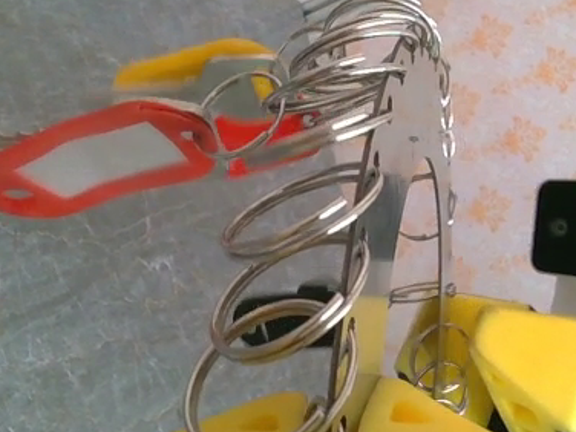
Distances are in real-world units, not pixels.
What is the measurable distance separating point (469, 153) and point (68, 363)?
0.567 m

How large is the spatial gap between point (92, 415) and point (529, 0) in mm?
683

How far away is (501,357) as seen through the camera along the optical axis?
17.0cm

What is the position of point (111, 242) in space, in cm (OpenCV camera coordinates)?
(-11.3, 1.7, 39.2)

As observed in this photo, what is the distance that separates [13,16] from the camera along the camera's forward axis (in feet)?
1.217

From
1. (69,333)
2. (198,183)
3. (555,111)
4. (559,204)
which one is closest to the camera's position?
(559,204)

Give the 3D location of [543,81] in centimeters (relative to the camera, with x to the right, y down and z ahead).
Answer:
(31.3, -16.5, 71.7)

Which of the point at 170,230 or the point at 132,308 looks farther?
the point at 170,230

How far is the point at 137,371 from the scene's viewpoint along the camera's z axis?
382mm

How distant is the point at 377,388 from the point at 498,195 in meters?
0.691

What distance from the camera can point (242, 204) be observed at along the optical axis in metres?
0.542

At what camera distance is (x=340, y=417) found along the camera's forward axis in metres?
0.077

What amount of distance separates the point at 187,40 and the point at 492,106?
0.406m

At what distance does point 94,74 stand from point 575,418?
0.368 meters

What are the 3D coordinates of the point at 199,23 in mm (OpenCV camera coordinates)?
(-82, -180, 563)

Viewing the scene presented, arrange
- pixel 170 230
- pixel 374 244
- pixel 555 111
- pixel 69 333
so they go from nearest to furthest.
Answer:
pixel 374 244
pixel 69 333
pixel 170 230
pixel 555 111

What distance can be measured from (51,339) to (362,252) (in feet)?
0.967

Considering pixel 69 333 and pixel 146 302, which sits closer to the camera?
pixel 69 333

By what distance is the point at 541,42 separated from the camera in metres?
0.722

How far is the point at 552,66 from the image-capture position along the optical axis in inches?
28.08

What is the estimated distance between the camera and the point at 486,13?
759mm

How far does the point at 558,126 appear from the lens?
704mm

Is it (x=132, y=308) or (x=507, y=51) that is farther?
(x=507, y=51)
